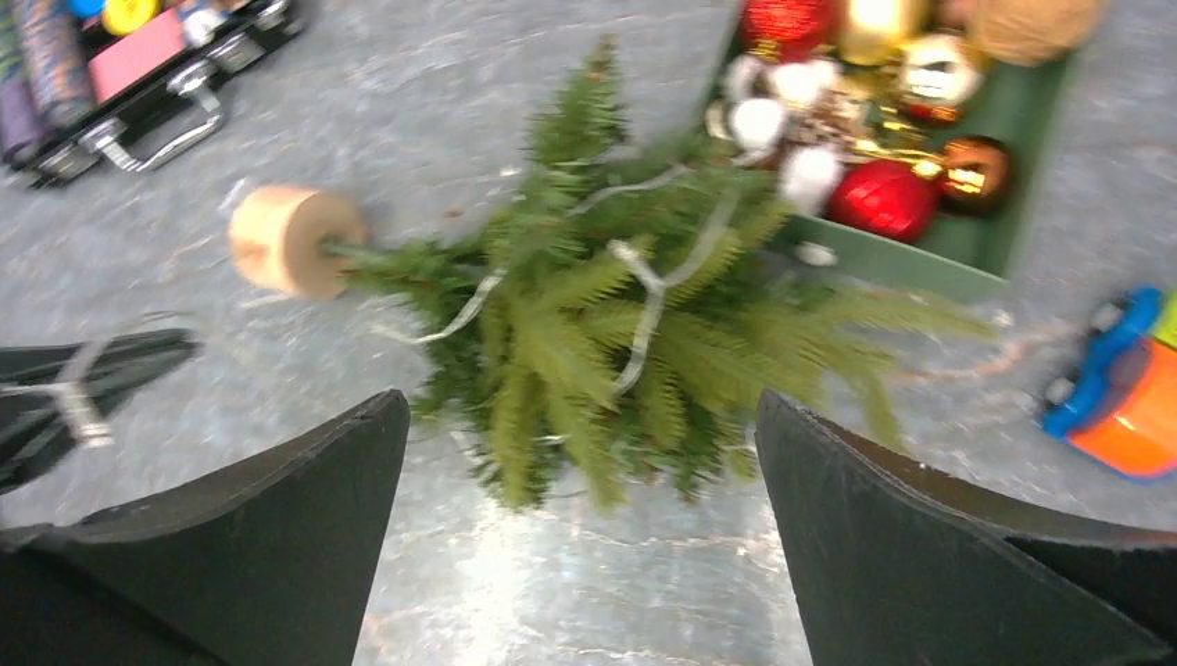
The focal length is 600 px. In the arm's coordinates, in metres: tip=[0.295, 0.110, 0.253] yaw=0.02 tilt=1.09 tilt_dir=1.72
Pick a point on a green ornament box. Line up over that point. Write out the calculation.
Green ornament box: pixel (962, 276)
Where the gripper would land: (646, 422)
Offset right in the image: about 0.154 m
Offset up in the image: about 0.074 m
Image right, in the arm's axes = (cos(yaw), sin(yaw)) = (cos(0.02), sin(0.02)) = (1.000, 0.020)
Image up, in the arm's axes = (-sin(yaw), cos(yaw)) = (-0.020, 1.000)
Move = offset right * image right + offset up * image up = 0.154 * (1.000, 0.020) + 0.074 * (-0.020, 1.000) = (0.153, 0.077) m
Goal = tip + move = (0.295, 0.110) + (0.153, 0.077) = (0.448, 0.187) m
Length of the move = sqrt(0.153^2 + 0.077^2) = 0.171 m
Lined up already (within 0.02 m)? 0.171 >= 0.02, so no
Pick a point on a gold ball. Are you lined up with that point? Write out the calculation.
Gold ball: pixel (888, 28)
Where the gripper would land: (646, 422)
Offset right in the image: about 0.137 m
Offset up in the image: about 0.229 m
Image right, in the arm's axes = (cos(yaw), sin(yaw)) = (cos(0.02), sin(0.02)) = (1.000, 0.020)
Image up, in the arm's axes = (-sin(yaw), cos(yaw)) = (-0.020, 1.000)
Move = offset right * image right + offset up * image up = 0.137 * (1.000, 0.020) + 0.229 * (-0.020, 1.000) = (0.132, 0.232) m
Goal = tip + move = (0.295, 0.110) + (0.132, 0.232) = (0.427, 0.342) m
Length of the move = sqrt(0.132^2 + 0.232^2) = 0.267 m
Lined up (within 0.02 m)? 0.267 >= 0.02, so no
